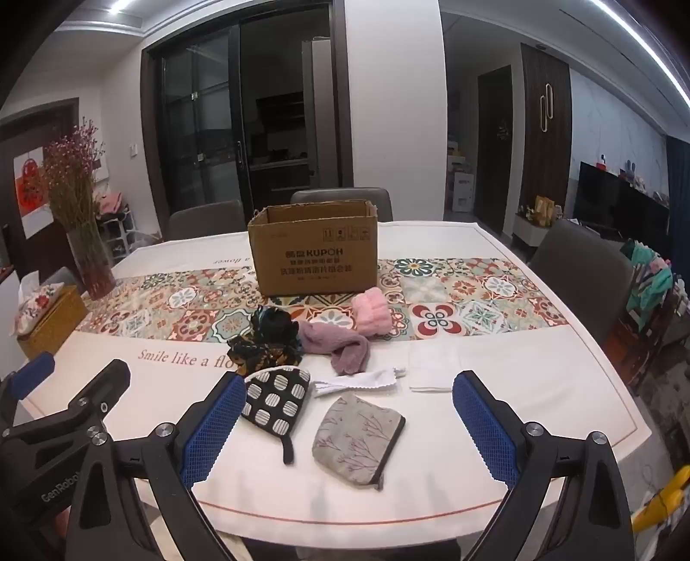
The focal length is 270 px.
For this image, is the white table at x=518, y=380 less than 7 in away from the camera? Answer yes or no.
no

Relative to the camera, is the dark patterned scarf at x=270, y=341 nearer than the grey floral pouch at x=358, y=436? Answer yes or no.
no

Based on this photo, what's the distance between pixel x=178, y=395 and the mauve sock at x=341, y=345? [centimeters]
26.0 cm

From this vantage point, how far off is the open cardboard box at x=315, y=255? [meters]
0.475 m

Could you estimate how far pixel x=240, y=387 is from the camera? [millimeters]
103 mm

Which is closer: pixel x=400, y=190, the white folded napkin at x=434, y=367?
the white folded napkin at x=434, y=367

